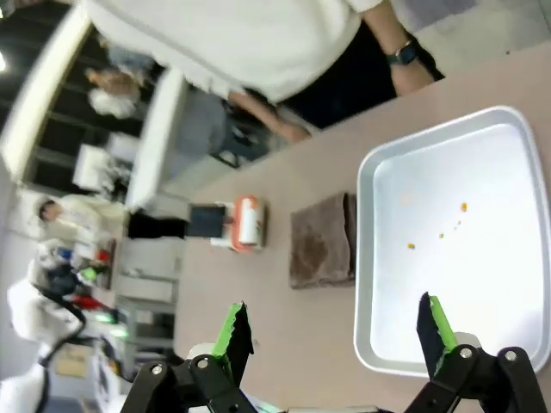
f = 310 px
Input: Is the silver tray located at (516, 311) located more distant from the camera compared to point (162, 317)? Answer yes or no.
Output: no
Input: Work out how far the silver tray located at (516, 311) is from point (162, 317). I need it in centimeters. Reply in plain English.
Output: The distance of the silver tray located at (516, 311) from point (162, 317) is about 248.9 cm.
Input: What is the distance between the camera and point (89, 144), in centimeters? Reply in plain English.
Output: The camera is separated from point (89, 144) by 443.0 cm.
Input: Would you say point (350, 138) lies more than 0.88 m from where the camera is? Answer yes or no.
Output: no
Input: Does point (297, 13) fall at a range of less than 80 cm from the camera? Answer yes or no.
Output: yes
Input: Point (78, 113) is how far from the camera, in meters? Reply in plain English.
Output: The camera sees point (78, 113) at a depth of 4.242 m.
